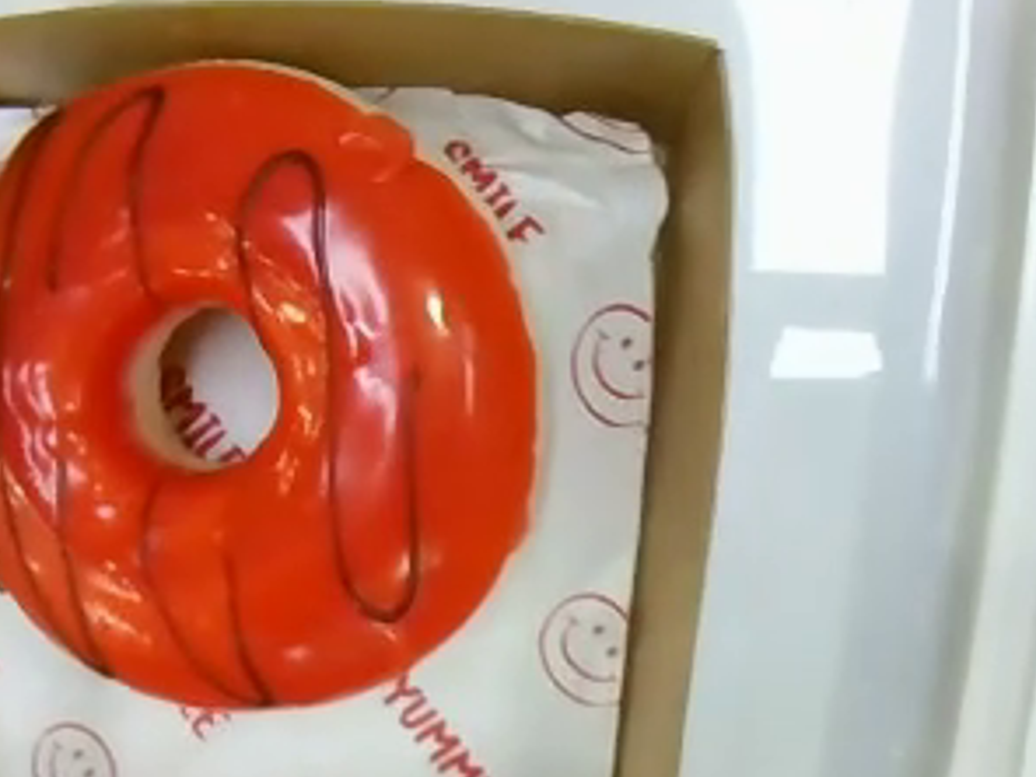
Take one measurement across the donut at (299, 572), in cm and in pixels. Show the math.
Real size ≈ 8.8 cm
Opposite edges: (234, 64), (234, 705)
Size in the image = 705 - 64 = 641 px
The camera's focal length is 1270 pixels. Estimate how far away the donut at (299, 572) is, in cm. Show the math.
Depth = focal length × real size / size in the image = 1270 × 8.8 / 641 = 17.4 cm
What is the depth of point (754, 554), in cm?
18.9
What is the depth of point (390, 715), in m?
0.21
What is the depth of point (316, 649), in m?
0.17
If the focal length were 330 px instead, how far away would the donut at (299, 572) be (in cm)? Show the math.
Depth = focal length × real size / size in the image = 330 × 8.8 / 641 = 4.5 cm
